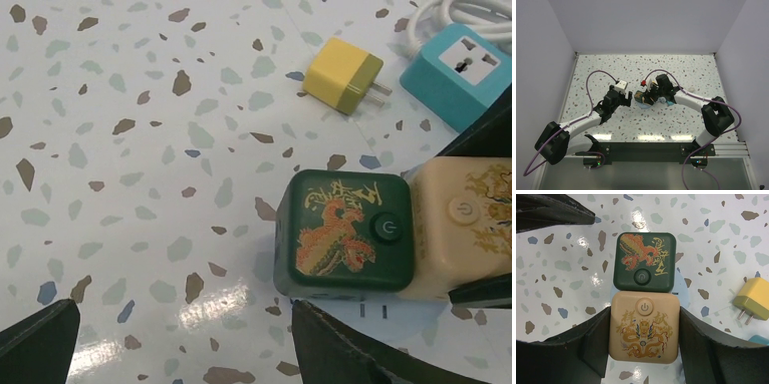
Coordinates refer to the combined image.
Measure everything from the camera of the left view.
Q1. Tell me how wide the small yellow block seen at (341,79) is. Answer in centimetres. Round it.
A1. 4

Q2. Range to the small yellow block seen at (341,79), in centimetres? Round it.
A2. 28

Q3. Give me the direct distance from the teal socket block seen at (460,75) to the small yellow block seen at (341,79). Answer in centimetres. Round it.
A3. 8

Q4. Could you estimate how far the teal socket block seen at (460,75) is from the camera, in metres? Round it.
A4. 0.28

